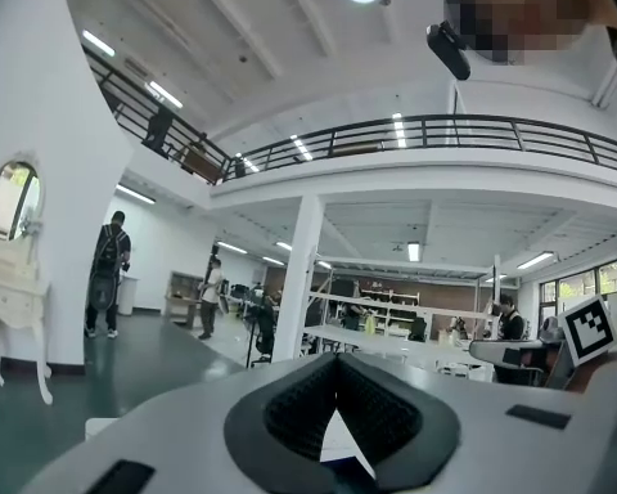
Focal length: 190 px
What's the camera's distance to point (157, 246) (feet)? Answer: Around 12.7 ft.
Report the depth value at point (178, 355). Answer in feet. Answer: Around 7.4 ft.
By what amount is point (256, 138) deeper than point (224, 345) (feet)? Answer: Around 9.9 ft.
What distance separates point (354, 174) from the camera (feet)? Answer: Around 7.3 ft.
Distance, point (469, 207) to point (256, 138) (feet)? Answer: Around 23.2 ft.
Depth comparison between point (469, 207) and point (193, 152): which is farther? Answer: Point (193, 152).
Roughly how far is point (193, 152) from point (224, 345) in the actual scene (feet)? Answer: Around 12.8 ft.
In three-dimensional space, how far apart are point (157, 246) and point (178, 355) (feet)? Answer: Around 8.8 ft.
